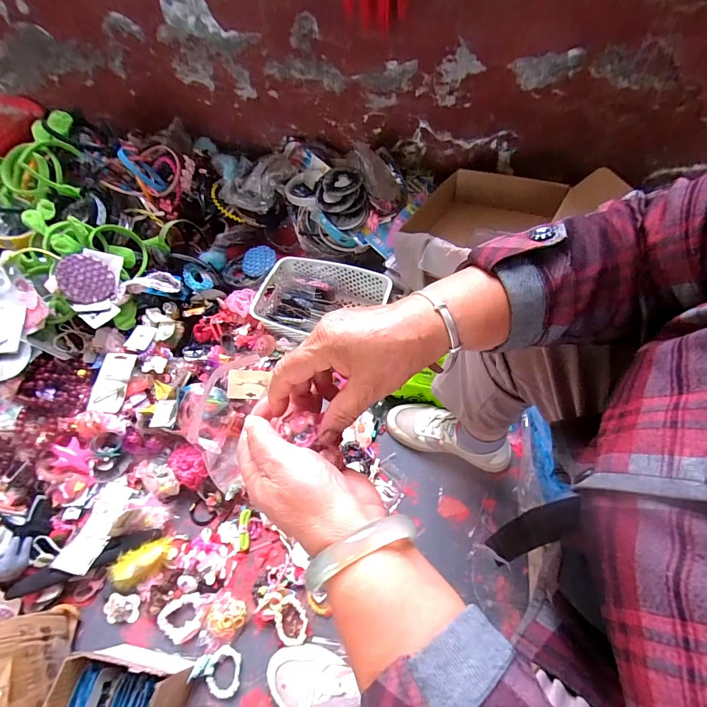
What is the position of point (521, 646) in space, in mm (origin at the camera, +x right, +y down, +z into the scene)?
(142, 247, 309)

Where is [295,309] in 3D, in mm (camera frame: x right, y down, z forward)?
(-142, -108, 898)

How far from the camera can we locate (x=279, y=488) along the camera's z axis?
0.227 meters

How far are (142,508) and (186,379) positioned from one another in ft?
0.842

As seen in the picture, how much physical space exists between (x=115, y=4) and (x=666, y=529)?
147.6 centimetres

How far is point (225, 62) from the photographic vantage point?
100.5 cm

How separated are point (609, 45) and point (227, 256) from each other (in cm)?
102.0

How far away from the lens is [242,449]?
0.895 feet

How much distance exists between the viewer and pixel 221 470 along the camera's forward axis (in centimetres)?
71.6

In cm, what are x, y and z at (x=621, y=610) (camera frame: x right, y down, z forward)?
(14.3, 13.7, 19.5)

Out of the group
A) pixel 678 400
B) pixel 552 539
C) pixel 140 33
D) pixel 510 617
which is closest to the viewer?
pixel 678 400

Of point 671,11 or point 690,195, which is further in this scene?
point 671,11

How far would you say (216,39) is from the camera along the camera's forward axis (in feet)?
3.158

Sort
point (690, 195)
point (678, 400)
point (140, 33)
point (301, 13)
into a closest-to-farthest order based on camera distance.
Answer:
1. point (678, 400)
2. point (690, 195)
3. point (301, 13)
4. point (140, 33)

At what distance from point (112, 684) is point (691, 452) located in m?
0.739

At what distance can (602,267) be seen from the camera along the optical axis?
0.877ft

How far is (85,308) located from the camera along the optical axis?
0.772 m

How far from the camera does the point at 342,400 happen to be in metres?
0.250

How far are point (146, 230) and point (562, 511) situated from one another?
109.5cm

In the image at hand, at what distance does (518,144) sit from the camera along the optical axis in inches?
39.70

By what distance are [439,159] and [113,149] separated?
86.0cm

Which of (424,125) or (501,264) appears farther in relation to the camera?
(424,125)

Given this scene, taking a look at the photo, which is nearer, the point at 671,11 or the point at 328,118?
the point at 671,11
